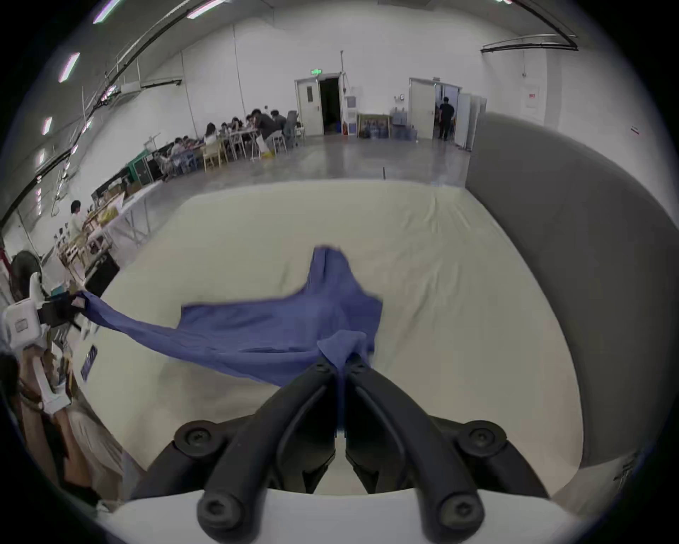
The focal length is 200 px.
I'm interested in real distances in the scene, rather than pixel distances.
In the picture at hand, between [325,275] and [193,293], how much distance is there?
44.0 centimetres

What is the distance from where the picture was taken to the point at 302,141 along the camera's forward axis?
16.658 ft

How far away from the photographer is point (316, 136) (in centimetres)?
567.3

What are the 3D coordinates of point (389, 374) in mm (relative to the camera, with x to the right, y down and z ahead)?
(101, 205, 364)

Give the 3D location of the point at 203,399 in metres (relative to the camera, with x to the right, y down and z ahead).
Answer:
(-0.300, 0.281, 0.320)

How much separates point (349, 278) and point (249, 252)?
1.236 ft

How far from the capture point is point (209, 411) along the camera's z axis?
304 mm

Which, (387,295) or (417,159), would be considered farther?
(417,159)

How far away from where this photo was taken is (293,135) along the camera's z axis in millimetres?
4403

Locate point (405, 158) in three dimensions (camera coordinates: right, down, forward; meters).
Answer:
(1.339, -2.303, 3.508)

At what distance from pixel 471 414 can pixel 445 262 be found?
1.436 feet

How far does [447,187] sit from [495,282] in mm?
736

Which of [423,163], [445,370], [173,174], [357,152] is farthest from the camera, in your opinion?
[173,174]

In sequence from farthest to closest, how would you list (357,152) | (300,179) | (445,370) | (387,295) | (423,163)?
1. (357,152)
2. (423,163)
3. (300,179)
4. (387,295)
5. (445,370)

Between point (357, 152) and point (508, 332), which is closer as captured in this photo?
point (508, 332)

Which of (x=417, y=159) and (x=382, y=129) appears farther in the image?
(x=382, y=129)

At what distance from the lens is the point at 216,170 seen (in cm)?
392.3

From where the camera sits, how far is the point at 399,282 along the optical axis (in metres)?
0.532

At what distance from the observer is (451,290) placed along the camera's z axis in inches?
19.67

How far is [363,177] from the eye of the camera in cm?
256.9

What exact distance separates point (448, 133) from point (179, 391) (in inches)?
338.91

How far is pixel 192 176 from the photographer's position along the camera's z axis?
4.093 metres

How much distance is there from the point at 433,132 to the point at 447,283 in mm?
7646
